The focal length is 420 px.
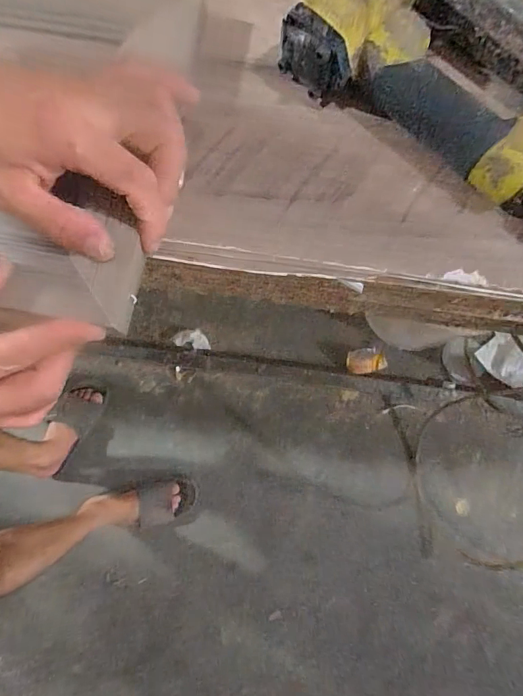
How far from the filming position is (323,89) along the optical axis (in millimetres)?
270

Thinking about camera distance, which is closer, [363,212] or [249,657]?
[363,212]

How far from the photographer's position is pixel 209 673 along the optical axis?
989 mm

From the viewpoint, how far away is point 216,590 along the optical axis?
1019 mm

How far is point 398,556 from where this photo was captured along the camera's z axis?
102.2cm

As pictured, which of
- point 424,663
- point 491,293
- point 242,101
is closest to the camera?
point 491,293

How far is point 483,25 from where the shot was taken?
0.261m

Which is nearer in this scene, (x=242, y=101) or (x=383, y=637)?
(x=242, y=101)

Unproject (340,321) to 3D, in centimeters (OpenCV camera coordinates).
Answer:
(20.7, -7.0, 110.4)

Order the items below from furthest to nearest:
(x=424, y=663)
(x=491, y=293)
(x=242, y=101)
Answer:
(x=424, y=663) > (x=242, y=101) > (x=491, y=293)

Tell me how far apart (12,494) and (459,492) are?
1175mm

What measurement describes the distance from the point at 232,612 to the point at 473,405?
0.767 meters

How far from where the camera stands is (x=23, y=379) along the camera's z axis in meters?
0.230

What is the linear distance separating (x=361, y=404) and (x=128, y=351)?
618mm

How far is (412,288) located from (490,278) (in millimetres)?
45

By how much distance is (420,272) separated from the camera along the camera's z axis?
254 mm

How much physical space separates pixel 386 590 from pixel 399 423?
40.1 centimetres

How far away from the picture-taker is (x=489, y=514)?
1000 mm

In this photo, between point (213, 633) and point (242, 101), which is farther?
point (213, 633)

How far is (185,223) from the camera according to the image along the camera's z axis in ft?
0.864

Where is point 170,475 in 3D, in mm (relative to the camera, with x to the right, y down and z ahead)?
(-227, 321, 1054)

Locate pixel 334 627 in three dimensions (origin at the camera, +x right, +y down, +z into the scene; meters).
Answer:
(0.176, 0.678, 1.018)

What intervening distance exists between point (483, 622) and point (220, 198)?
115.8 centimetres
